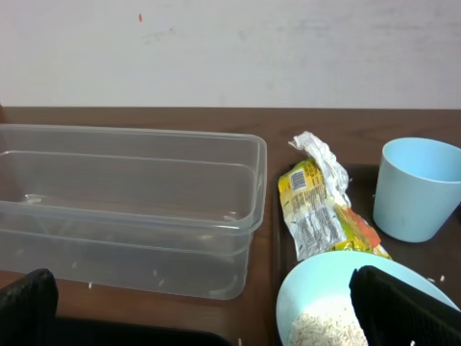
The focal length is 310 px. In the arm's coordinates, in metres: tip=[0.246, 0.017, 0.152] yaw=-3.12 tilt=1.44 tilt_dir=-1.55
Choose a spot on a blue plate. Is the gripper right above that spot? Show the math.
Blue plate: at (316, 280)
Where the gripper would land: below the image
Offset right in the image ≈ 0.085 m
Offset up in the image ≈ 0.095 m
Image right, in the arm's axes = (cos(yaw), sin(yaw)) = (cos(-3.12), sin(-3.12)) = (-1.000, -0.022)
Image up, in the arm's axes = (-sin(yaw), cos(yaw)) = (0.022, -1.000)
Move = offset right × image right + offset up × image up = 0.085 × (-1.000, -0.022) + 0.095 × (0.022, -1.000) = (-0.083, -0.097) m
New position = tip + move = (0.246, 0.017) + (-0.083, -0.097) = (0.163, -0.080) m
Distance to move = √((-0.083)² + (-0.097)²) = 0.128 m
Lined up (within 0.02 m)? 0.128 ≥ 0.02, so no
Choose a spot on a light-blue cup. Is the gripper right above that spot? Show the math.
Light-blue cup: at (419, 205)
Where the gripper would land: below the image
Offset right in the image ≈ 0.187 m
Offset up in the image ≈ 0.151 m
Image right, in the arm's axes = (cos(yaw), sin(yaw)) = (cos(-3.12), sin(-3.12)) = (-1.000, -0.022)
Image up, in the arm's axes = (-sin(yaw), cos(yaw)) = (0.022, -1.000)
Move = offset right × image right + offset up × image up = 0.187 × (-1.000, -0.022) + 0.151 × (0.022, -1.000) = (-0.184, -0.155) m
New position = tip + move = (0.246, 0.017) + (-0.184, -0.155) = (0.062, -0.138) m
Distance to move = √((-0.184)² + (-0.155)²) = 0.241 m
Lined up (within 0.02 m)? 0.241 ≥ 0.02, so no
